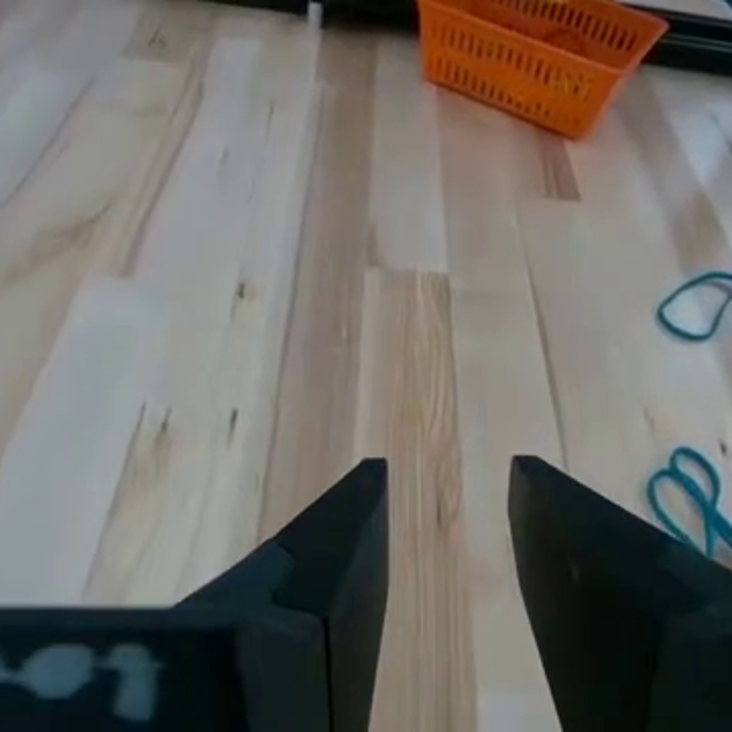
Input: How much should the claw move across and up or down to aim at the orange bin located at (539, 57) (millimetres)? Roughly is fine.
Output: right 81, up 102
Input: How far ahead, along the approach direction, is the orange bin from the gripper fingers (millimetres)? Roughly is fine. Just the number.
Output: 374
